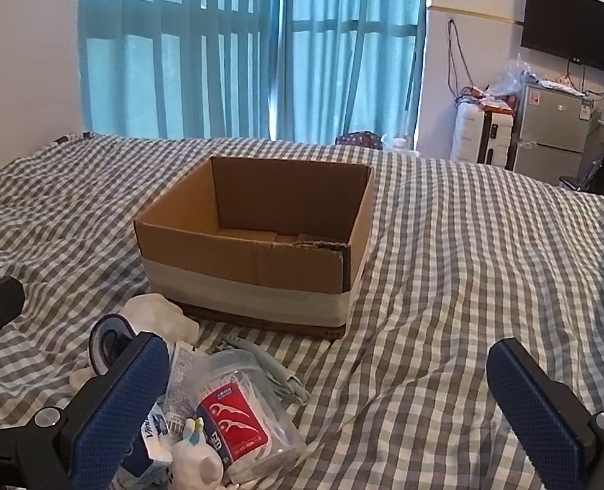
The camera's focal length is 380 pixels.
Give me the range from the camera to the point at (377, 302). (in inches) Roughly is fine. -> 16 inches
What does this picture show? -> It shows a gripper's two blue pads over a checked bed, with a brown box and a heap of small household items on it.
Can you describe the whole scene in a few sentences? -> An open cardboard box sits on a bed with a checked cover, and a pile of small items, including a clear plastic container, lies in front of it. Two blue gripper pads reach in from the lower left and lower right. Behind the bed are teal curtains, a small fridge and part of a dark screen on the wall.
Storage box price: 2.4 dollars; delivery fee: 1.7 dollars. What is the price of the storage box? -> The storage box costs 2.4 dollars.
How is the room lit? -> Daylight through the curtains
